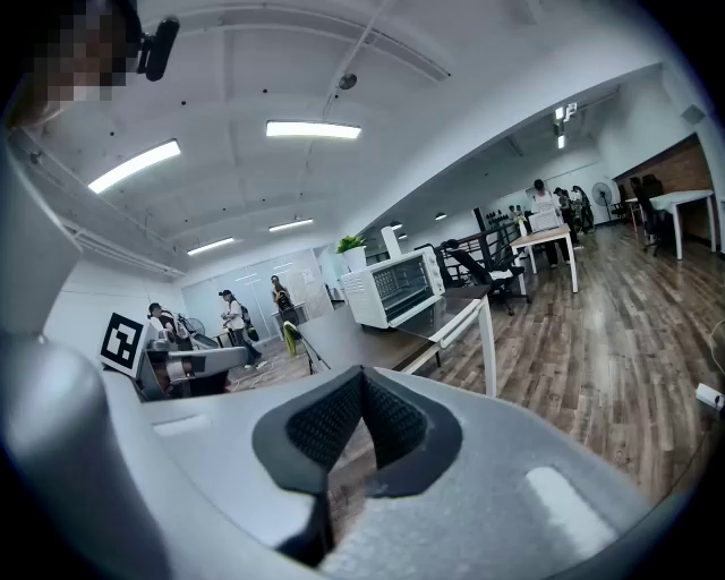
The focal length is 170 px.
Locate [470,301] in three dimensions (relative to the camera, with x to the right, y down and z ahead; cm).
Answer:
(45.0, 7.3, 64.0)

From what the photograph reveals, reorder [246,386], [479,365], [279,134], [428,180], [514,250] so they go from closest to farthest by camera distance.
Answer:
1. [479,365]
2. [279,134]
3. [514,250]
4. [246,386]
5. [428,180]

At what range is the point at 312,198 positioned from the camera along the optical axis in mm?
4879

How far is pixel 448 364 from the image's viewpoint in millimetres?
1346

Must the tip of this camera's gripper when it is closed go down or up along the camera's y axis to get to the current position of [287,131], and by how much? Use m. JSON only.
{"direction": "up", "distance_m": 1.796}

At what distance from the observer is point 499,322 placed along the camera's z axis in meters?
1.580

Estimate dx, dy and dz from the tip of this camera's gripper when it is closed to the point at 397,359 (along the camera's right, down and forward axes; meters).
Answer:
(0.103, 0.157, 0.341)

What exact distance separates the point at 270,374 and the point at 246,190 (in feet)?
12.958

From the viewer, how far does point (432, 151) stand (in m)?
2.227

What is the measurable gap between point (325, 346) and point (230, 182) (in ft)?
13.571

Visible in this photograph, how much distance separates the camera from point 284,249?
5092 mm

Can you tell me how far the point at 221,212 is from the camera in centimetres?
352.3

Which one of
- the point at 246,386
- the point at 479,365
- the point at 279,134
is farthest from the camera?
the point at 246,386

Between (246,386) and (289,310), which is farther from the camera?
(289,310)

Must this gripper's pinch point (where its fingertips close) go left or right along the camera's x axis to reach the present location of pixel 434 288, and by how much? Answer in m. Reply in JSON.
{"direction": "right", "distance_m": 0.362}

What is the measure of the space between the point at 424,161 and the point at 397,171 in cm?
66.6

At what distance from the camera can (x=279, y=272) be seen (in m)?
4.959

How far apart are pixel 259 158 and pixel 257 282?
3.419 m

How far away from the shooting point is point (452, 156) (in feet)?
6.663

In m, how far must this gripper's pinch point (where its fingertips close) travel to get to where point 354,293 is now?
0.659

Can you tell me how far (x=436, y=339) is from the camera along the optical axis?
1.544ft

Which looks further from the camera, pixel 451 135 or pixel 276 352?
pixel 276 352

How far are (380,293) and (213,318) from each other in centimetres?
546.4

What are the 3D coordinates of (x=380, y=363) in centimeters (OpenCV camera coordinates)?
(5.1, 22.6, 46.2)

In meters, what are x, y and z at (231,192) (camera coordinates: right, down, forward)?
(-2.968, -2.098, 3.054)

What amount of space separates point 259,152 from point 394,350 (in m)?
3.833

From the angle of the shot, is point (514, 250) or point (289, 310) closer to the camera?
point (514, 250)
